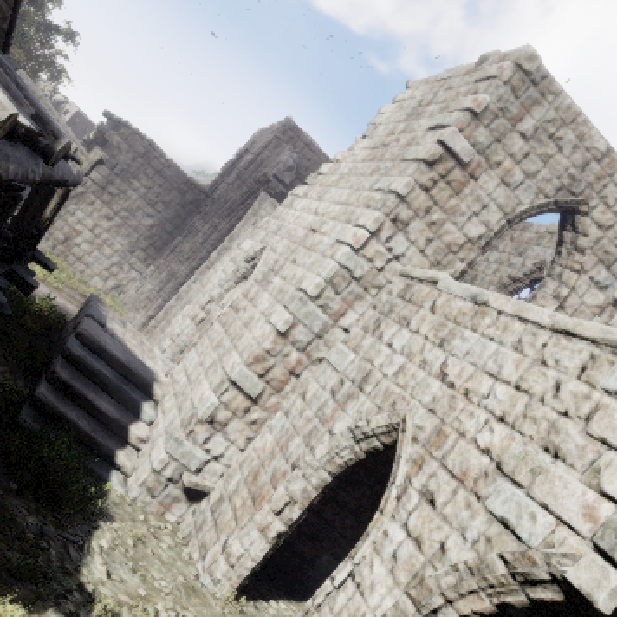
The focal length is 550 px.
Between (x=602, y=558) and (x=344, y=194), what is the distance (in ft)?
27.9

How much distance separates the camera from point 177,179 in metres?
22.7

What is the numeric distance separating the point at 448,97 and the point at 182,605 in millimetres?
10272

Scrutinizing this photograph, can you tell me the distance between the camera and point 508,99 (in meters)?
10.7

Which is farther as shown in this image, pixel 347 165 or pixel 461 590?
pixel 347 165

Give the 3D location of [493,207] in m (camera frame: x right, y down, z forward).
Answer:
(3.44, -2.00, 11.08)

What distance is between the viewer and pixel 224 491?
33.5 feet

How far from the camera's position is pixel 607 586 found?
5216mm

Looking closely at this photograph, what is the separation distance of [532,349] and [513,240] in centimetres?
1046

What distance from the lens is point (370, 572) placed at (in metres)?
6.93

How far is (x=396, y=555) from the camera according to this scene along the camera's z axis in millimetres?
6841

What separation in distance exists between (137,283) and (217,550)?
14.6 m

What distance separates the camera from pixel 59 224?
2161 cm

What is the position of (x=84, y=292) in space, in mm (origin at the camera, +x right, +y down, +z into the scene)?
(-8788, -648, 20704)

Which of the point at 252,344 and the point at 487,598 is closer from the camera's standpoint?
the point at 487,598

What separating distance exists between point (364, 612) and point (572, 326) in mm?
3962

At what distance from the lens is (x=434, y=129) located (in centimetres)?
1109

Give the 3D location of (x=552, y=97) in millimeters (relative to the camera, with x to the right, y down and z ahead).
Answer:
(4553, -4063, 10930)

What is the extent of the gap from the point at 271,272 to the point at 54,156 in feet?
21.4

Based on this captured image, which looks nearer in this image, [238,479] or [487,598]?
[487,598]

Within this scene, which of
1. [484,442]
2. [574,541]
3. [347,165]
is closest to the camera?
[574,541]

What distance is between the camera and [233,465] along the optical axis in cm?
1057

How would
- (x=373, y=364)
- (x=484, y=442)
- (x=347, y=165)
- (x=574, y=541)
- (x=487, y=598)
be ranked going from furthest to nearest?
(x=347, y=165) → (x=373, y=364) → (x=484, y=442) → (x=487, y=598) → (x=574, y=541)
